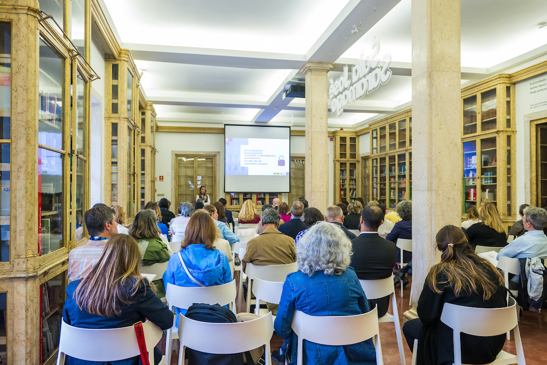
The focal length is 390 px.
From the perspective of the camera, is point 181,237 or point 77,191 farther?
point 181,237

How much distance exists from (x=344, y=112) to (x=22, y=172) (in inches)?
450

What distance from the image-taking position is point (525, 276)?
3.39 metres

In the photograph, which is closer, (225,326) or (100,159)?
(225,326)

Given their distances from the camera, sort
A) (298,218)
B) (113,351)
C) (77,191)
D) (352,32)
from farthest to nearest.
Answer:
(352,32) → (298,218) → (77,191) → (113,351)

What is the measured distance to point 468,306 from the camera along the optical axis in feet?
6.58

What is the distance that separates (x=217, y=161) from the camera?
13183 mm

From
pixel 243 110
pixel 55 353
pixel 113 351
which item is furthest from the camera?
pixel 243 110

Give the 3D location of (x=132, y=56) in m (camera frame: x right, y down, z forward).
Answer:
(-2.49, -2.23, 6.88)

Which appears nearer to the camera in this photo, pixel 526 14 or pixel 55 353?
pixel 55 353

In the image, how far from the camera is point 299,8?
5.90 meters

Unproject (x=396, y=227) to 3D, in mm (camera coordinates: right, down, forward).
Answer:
(1554, 569, 4857)

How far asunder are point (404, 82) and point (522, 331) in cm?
709

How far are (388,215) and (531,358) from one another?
355cm

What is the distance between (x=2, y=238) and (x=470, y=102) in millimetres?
8569

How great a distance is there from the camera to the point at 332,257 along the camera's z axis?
2.00 meters

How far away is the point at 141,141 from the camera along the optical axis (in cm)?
1006

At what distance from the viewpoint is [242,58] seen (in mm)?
6909

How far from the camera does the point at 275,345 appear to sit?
3209 mm

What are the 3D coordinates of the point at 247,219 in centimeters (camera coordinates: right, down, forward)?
(-41, 59, 617)

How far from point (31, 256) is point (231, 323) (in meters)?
1.50

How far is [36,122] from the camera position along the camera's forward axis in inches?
99.0

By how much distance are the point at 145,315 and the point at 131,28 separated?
607cm
